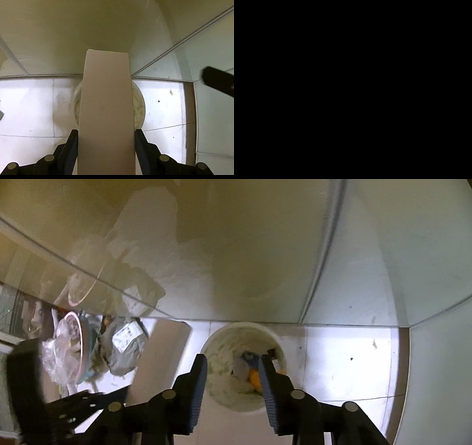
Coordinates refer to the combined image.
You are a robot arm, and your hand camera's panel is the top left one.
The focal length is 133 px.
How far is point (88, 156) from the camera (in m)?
0.107
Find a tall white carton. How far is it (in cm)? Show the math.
Location: (107, 124)
Opposite edges: (78, 126), (133, 126)
Apparent size = 133 - 78 = 55 px
True size ≈ 5.1 cm
Depth = focal length × true size / apparent size = 133 × 5.1 / 55 = 12.3 cm
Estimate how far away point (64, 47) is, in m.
0.237
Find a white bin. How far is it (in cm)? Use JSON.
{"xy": [140, 107], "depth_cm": 33.6}
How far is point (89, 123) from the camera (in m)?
0.118
